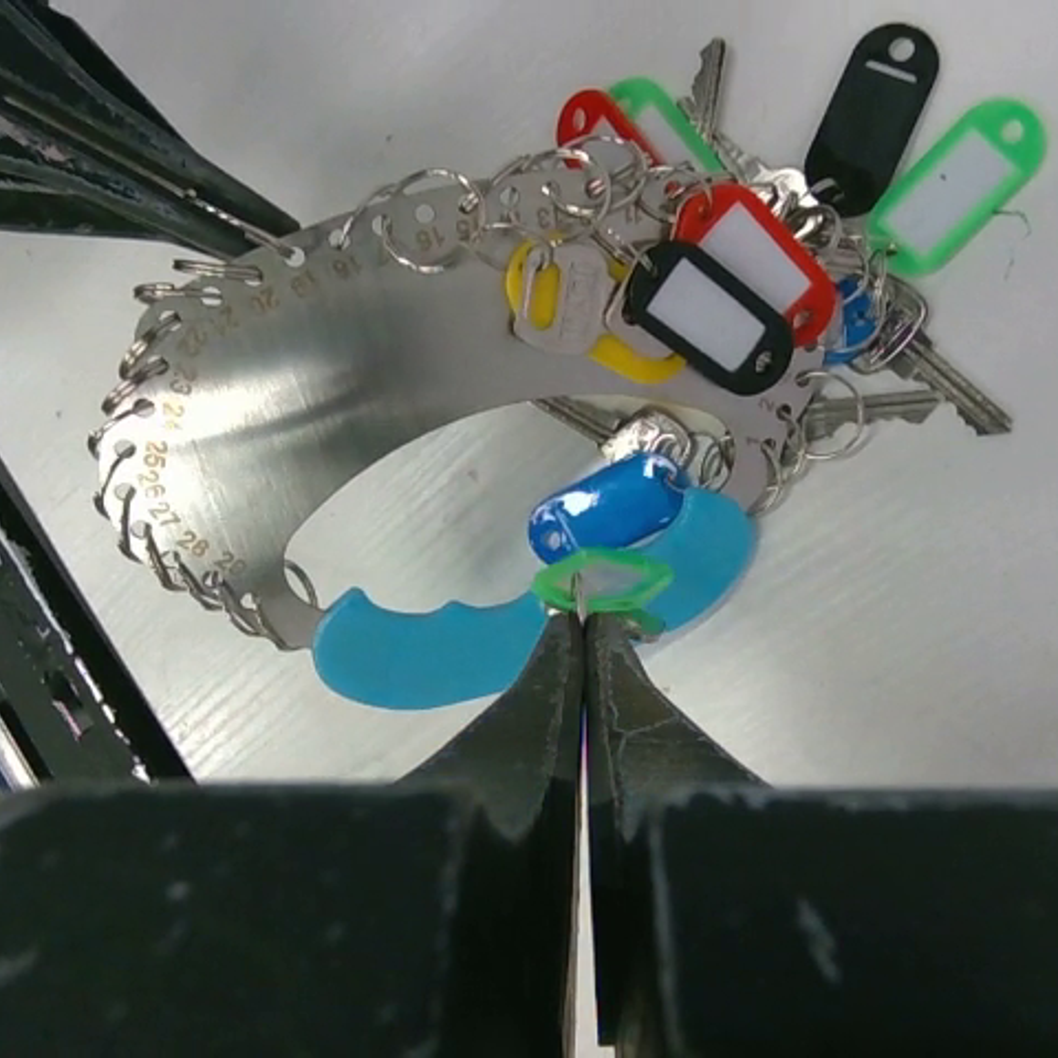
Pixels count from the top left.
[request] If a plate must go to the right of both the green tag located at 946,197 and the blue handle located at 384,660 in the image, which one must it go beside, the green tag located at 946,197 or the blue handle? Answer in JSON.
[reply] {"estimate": "the green tag"}
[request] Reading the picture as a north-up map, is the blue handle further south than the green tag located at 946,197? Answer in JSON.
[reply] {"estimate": "yes"}
